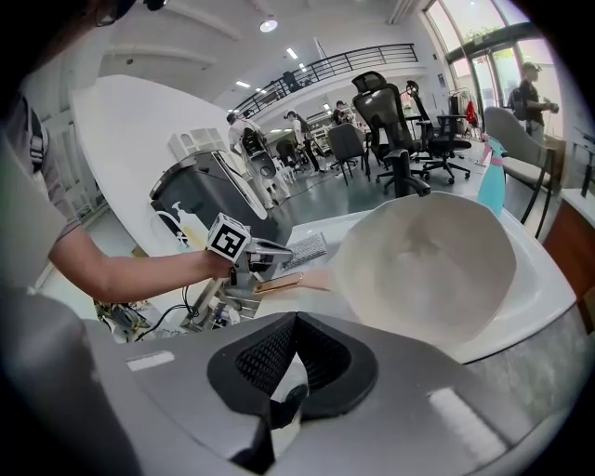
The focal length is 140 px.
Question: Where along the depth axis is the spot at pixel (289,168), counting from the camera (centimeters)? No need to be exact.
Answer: About 392cm.

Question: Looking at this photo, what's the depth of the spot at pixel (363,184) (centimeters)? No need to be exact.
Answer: About 183cm.

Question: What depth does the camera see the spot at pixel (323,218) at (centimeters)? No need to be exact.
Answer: About 158cm.

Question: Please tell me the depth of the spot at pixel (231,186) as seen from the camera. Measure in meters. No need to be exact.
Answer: About 1.08m.

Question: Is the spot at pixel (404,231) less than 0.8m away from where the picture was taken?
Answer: Yes.

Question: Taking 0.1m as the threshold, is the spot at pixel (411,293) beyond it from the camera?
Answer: Yes.

